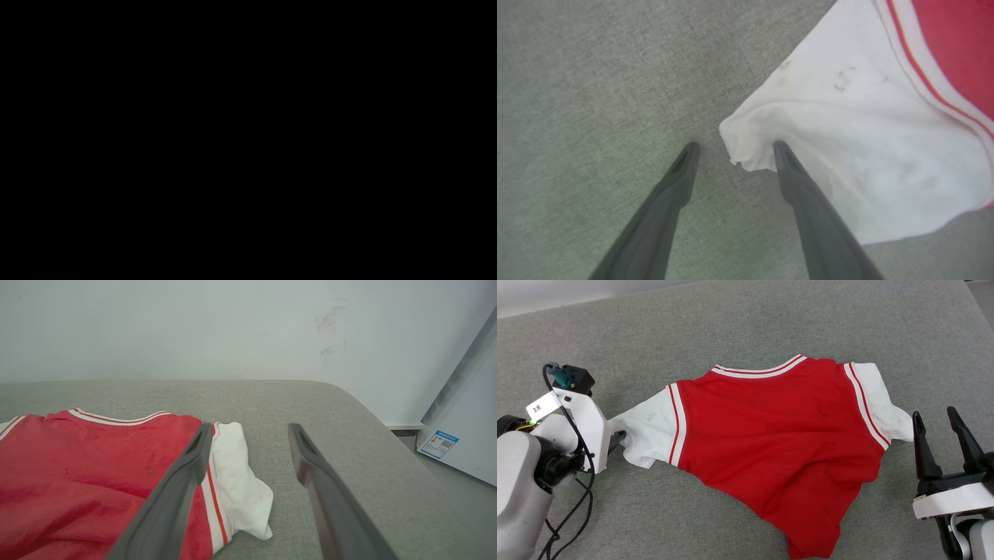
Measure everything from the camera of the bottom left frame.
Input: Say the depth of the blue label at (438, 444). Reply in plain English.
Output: The z-distance from the camera to the blue label at (438, 444) is 708 mm.
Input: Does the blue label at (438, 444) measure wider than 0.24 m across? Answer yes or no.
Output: No
